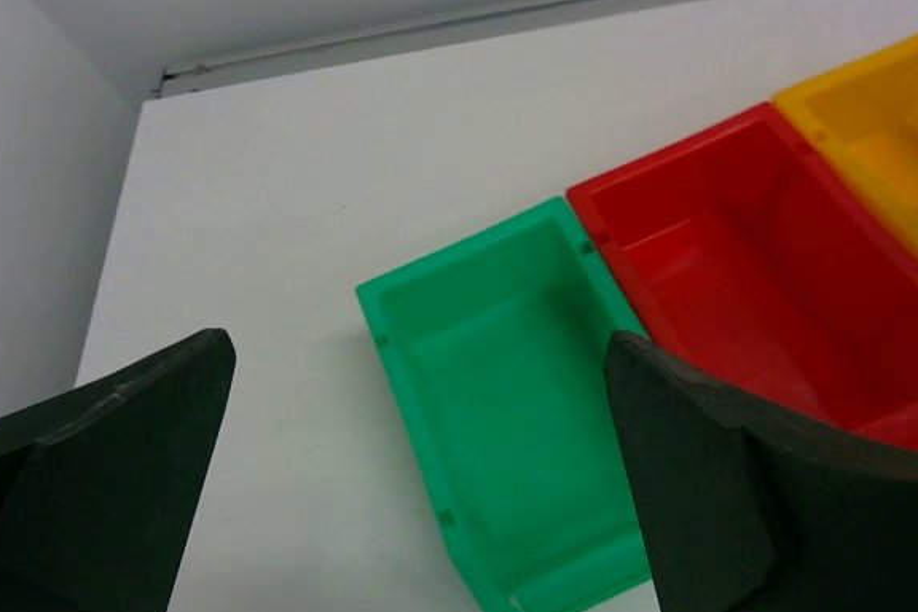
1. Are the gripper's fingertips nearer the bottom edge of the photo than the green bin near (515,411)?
No.
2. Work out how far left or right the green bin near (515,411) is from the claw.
For the green bin near (515,411): 49 millimetres to the right.
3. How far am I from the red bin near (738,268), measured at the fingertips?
The fingertips are 279 millimetres from the red bin near (738,268).
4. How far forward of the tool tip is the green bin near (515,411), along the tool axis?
The green bin near (515,411) is 82 millimetres ahead.
